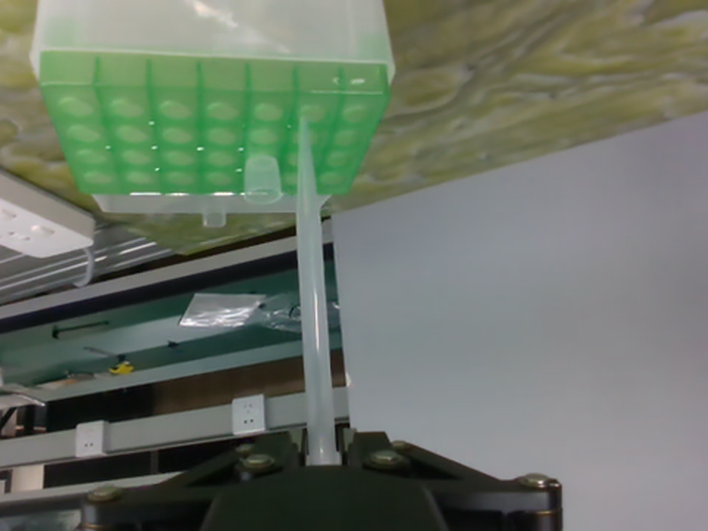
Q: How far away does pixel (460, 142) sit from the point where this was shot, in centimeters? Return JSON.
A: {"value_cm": 56.3}
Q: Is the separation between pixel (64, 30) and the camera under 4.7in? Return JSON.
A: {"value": false}
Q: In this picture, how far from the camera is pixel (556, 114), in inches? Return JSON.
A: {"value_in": 21.1}
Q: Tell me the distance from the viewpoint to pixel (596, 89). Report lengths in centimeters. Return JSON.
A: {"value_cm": 50.8}
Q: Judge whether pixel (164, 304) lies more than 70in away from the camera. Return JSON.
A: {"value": false}
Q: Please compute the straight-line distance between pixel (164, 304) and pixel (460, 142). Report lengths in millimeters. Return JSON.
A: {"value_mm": 815}
